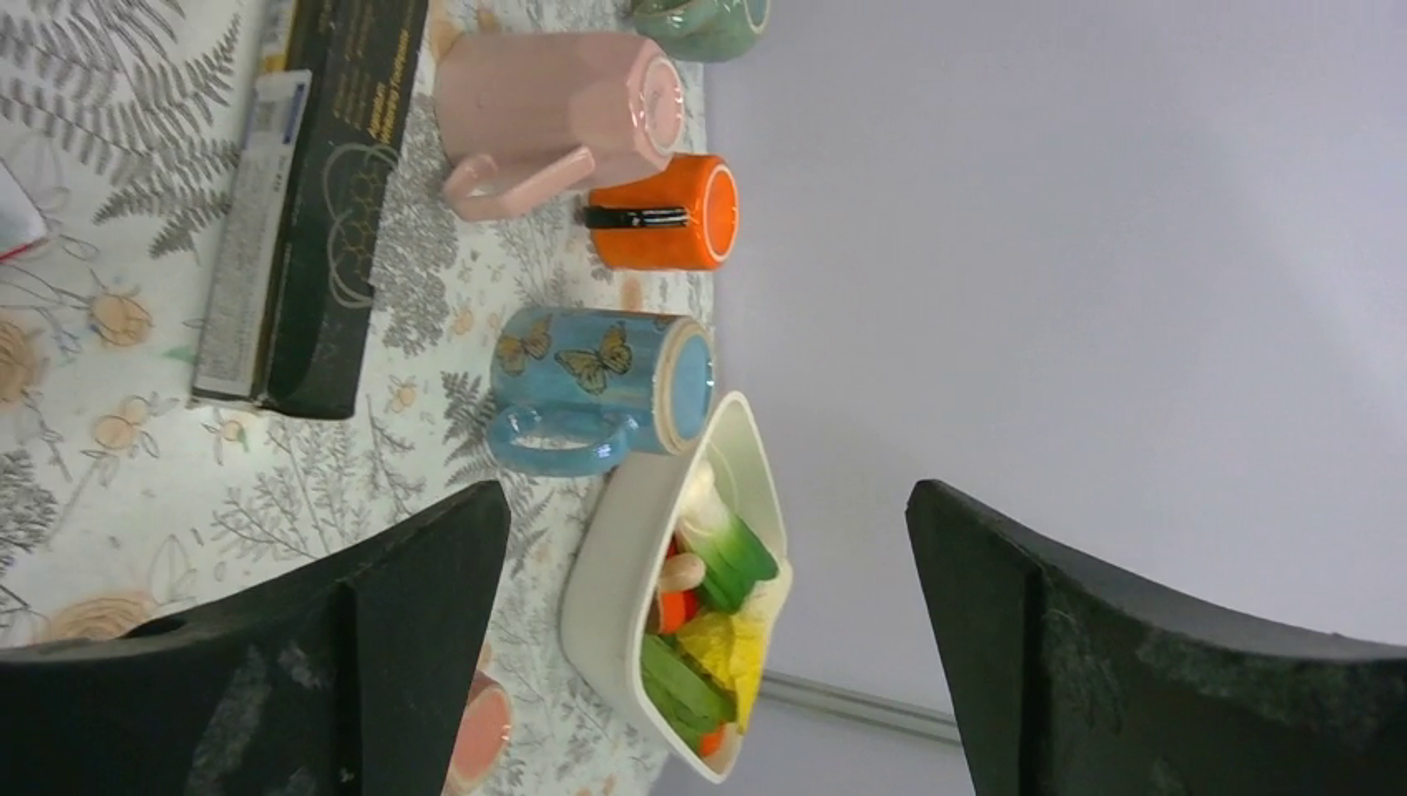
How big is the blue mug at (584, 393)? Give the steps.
True size ≈ 13.1 cm
Endpoints: (494, 389), (711, 400)
Apparent size = sqrt((711 - 494)^2 + (400 - 389)^2) = 217 px
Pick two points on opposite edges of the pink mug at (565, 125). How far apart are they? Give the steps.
True size ≈ 12.5 cm
Endpoints: (440, 127), (683, 124)
Apparent size = sqrt((683 - 440)^2 + (127 - 124)^2) = 243 px
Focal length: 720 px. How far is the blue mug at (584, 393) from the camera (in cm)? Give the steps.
Depth = focal length * true size / apparent size = 720 * 13.1 / 217 = 43.5 cm
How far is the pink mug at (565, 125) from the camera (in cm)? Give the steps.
Depth = focal length * true size / apparent size = 720 * 12.5 / 243 = 37.0 cm
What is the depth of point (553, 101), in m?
0.34
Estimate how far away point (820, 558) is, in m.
0.81
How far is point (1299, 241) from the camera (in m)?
0.56
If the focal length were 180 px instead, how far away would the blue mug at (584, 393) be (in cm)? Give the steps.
Depth = focal length * true size / apparent size = 180 * 13.1 / 217 = 10.9 cm
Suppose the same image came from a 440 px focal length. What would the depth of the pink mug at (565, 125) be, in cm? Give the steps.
Depth = focal length * true size / apparent size = 440 * 12.5 / 243 = 22.6 cm
